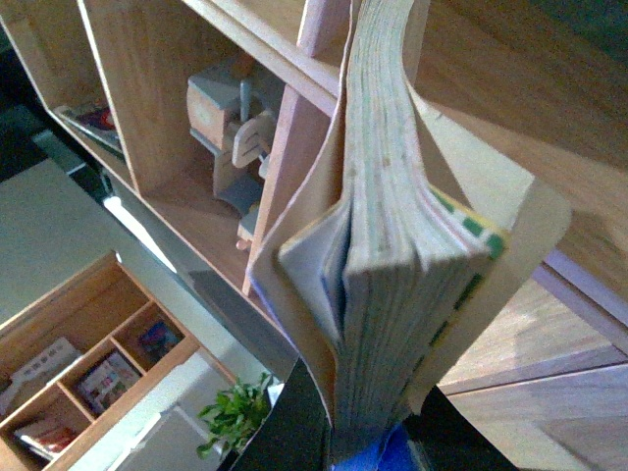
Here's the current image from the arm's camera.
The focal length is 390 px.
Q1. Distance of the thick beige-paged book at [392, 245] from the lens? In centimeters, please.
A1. 5.8

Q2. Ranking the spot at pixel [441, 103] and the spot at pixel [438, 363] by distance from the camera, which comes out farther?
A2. spot at pixel [441, 103]

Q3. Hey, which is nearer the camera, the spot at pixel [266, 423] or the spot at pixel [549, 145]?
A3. spot at pixel [266, 423]

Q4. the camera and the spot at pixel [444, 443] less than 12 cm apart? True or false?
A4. true

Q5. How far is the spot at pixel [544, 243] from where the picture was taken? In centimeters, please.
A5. 6.1

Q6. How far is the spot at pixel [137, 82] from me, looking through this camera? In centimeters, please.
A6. 62.0

